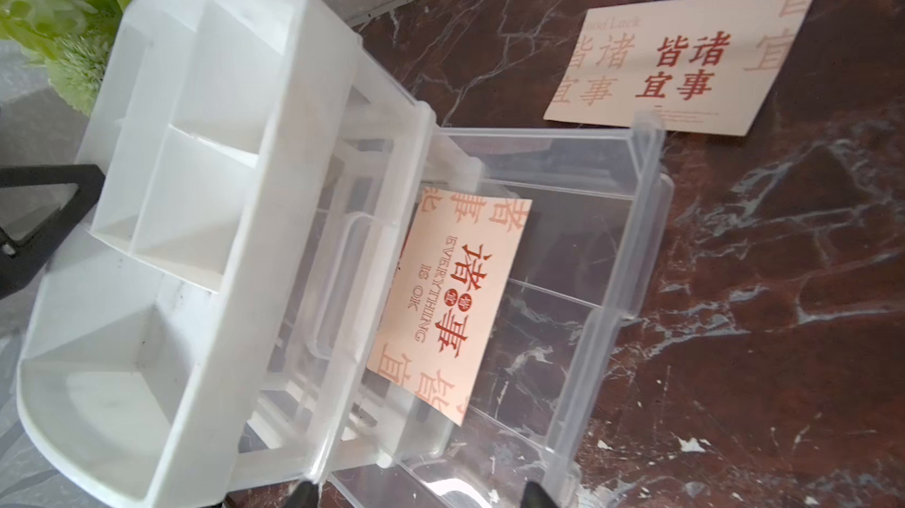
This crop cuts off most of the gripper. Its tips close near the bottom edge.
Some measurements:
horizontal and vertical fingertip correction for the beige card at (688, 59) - Right by 197 millimeters and up by 109 millimeters.
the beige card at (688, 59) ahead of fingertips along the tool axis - 247 millimeters.
